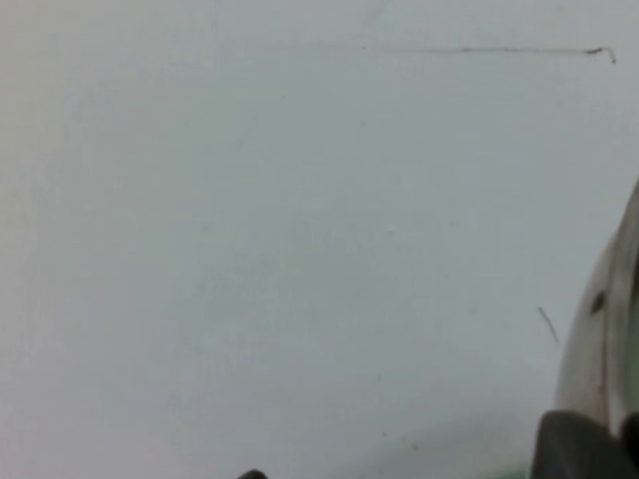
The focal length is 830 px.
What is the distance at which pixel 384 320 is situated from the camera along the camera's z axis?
44.7 cm

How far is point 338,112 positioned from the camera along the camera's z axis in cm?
38.9

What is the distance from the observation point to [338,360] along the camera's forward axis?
45.4 centimetres

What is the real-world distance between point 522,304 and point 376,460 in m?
0.121

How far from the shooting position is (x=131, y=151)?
411mm

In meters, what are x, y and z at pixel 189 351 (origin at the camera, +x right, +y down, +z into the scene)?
(-0.070, 0.060, 0.447)

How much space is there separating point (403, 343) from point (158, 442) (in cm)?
14.8

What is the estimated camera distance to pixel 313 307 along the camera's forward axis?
0.447 m

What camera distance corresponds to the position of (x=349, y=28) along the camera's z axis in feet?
1.229

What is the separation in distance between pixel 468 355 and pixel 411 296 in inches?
1.79

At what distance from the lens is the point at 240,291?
1.453ft

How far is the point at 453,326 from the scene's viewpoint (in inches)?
17.47

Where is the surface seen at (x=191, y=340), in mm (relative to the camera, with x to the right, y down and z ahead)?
(-69, 54, 446)

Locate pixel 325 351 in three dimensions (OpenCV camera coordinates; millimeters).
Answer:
(3, 61, 453)

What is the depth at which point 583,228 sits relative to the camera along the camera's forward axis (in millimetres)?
396

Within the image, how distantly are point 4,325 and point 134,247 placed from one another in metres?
0.083

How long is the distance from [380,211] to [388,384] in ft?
0.332

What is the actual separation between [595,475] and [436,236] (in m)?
0.322
